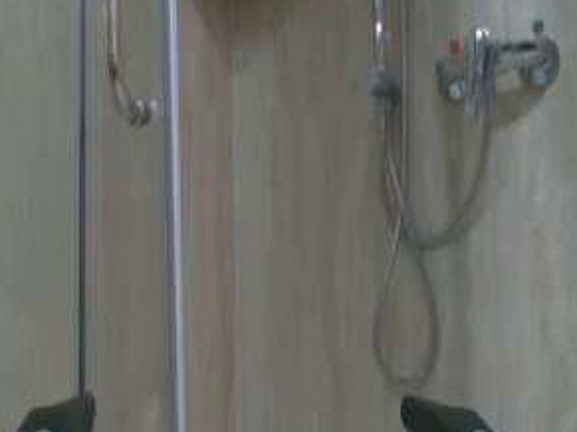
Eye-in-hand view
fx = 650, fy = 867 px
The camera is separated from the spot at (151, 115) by 22.2 in.
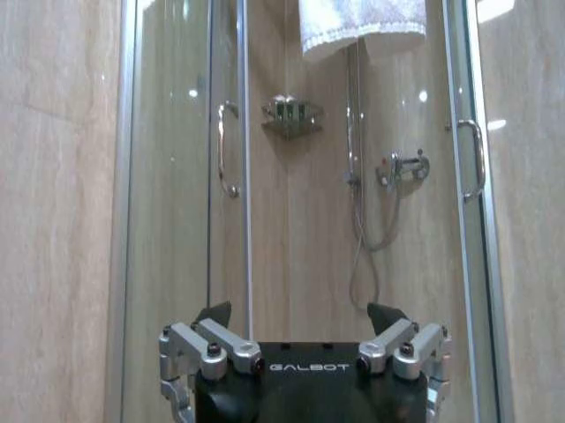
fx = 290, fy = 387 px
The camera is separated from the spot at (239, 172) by 23.1 in.
